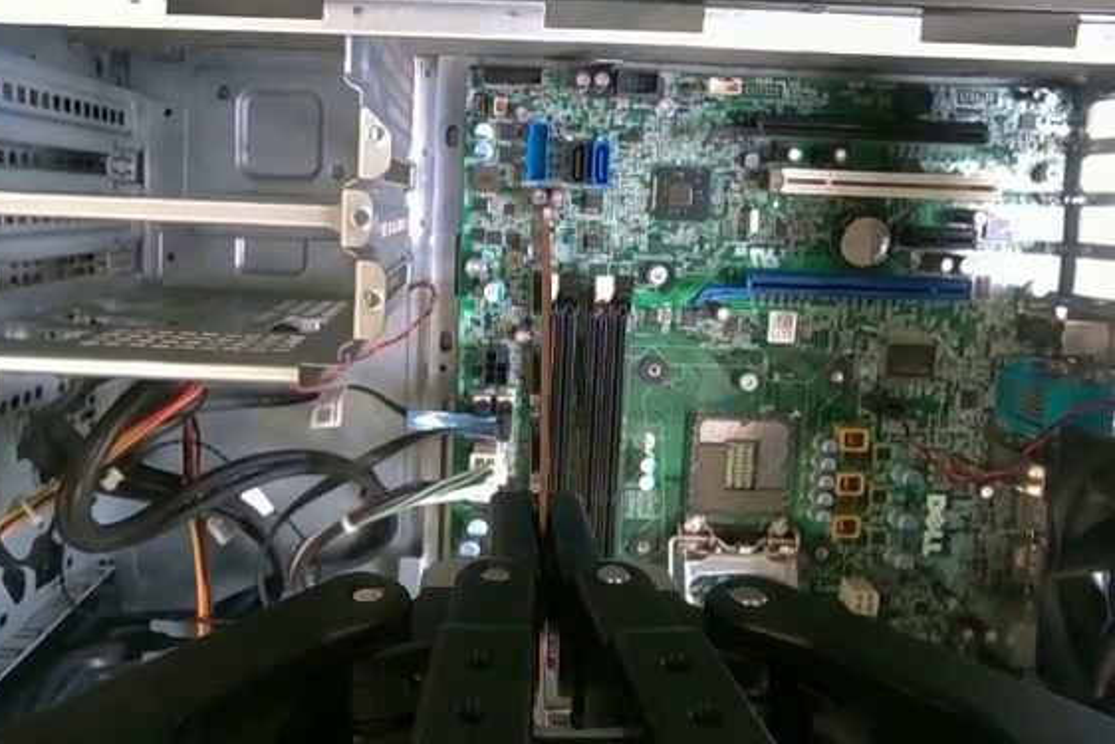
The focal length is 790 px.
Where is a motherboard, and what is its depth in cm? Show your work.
Position in the image: (750, 288)
Edges: (458, 339), (1052, 376)
Size in pixels = sqrt((1052 - 458)**2 + (376 - 339)**2) = 595 px
True size ~ 23.0 cm
Distance = focal length * true size / size in pixels = 790 * 23.0 / 595 = 30.5 cm
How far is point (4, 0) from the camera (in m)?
0.158
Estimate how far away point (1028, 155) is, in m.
0.311
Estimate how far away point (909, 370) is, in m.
0.316
